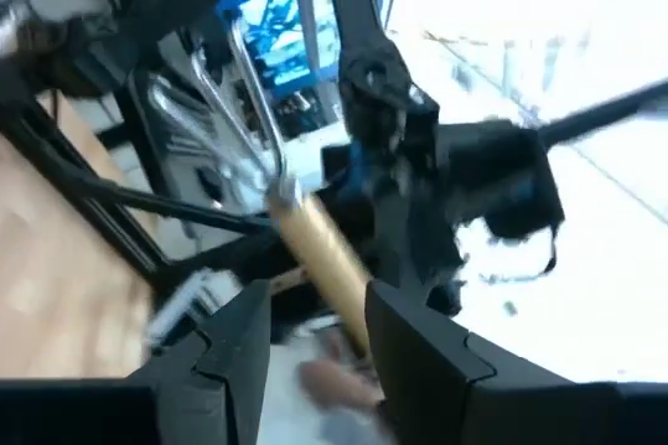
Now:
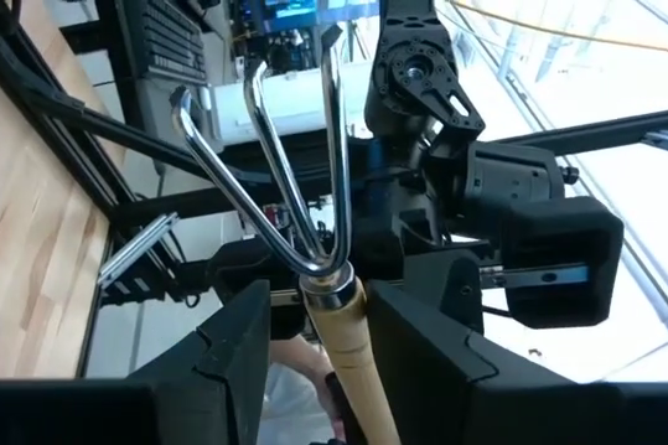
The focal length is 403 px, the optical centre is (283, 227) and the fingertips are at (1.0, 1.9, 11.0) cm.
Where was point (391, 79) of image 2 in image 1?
[353, 88]
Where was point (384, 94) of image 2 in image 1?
[351, 101]
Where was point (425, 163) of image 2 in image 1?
[403, 150]
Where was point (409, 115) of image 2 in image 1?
[379, 115]
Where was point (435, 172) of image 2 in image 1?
[412, 156]
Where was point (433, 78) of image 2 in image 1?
[389, 79]
